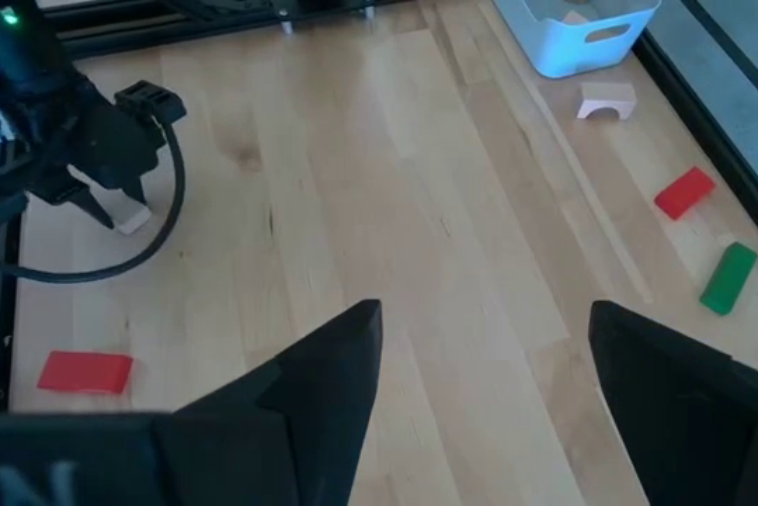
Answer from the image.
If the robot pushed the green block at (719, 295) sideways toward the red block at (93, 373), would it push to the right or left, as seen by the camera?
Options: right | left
left
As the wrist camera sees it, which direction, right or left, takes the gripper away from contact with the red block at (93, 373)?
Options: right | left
right
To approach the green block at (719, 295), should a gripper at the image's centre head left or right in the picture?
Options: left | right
right
